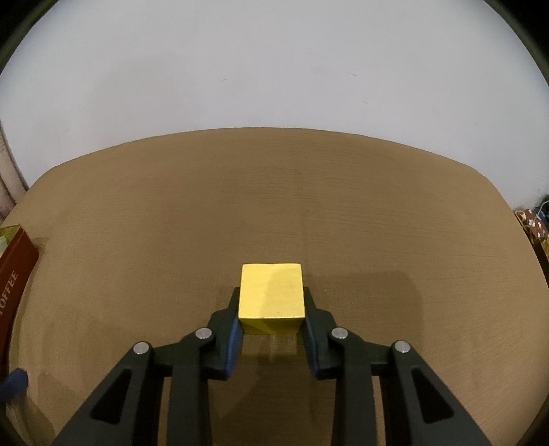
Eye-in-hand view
Operator: how much deeper in the frame is the point at [292, 96] than the point at [405, 162]
Report lengths in millimetres.
Robot: Something like 40 millimetres.
Operator: Tell me the distance from the viewpoint to the point at [324, 98]. Report lengths in millimetres.
Robot: 303 millimetres or so.
Operator: Find the distance between the point at [135, 317] and the camera. Report lengths in millimetres.
Robot: 121 millimetres from the camera.
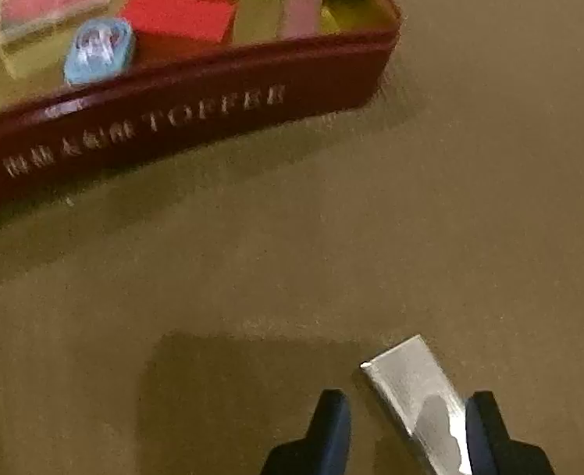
Operator: how much deeper in the frame is the point at [342, 125] than the point at [85, 400]
Report lengths in millimetres.
Robot: Something like 81 millimetres.
Operator: Tell me the distance from the viewpoint to the point at [468, 17]. Report lengths in millimetres.
Robot: 306 millimetres or so.
Operator: Find the distance between the point at [45, 323] and the camera. Report lengths in millimetres.
Robot: 186 millimetres from the camera.
